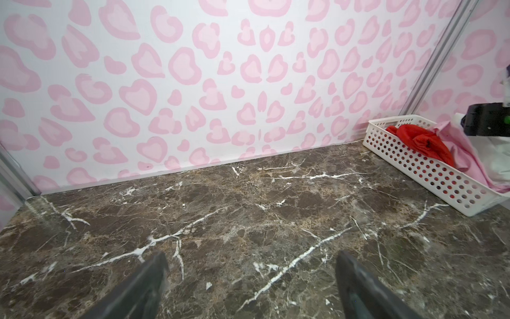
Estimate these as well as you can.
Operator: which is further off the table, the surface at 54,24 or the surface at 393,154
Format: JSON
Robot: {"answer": "surface at 54,24"}
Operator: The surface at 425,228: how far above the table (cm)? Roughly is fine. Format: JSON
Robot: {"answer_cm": 0}
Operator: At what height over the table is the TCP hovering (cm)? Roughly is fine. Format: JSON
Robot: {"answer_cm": 23}
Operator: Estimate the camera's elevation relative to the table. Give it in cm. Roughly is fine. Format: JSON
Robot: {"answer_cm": 33}
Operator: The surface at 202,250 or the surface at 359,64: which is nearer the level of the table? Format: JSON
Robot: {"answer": "surface at 202,250"}
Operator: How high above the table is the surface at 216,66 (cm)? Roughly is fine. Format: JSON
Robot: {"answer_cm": 24}
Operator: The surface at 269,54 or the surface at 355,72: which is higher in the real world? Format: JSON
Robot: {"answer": "surface at 269,54"}
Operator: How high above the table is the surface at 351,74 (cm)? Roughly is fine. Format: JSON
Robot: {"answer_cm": 21}
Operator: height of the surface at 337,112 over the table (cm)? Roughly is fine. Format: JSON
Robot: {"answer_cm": 10}
